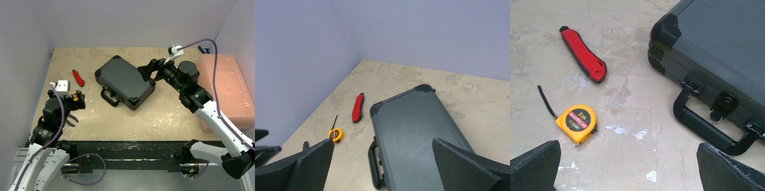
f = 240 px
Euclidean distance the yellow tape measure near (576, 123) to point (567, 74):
0.111 metres.
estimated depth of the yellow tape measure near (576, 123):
0.384 metres.
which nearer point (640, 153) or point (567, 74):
Point (640, 153).
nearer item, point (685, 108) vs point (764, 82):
Point (764, 82).
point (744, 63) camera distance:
0.358 metres.
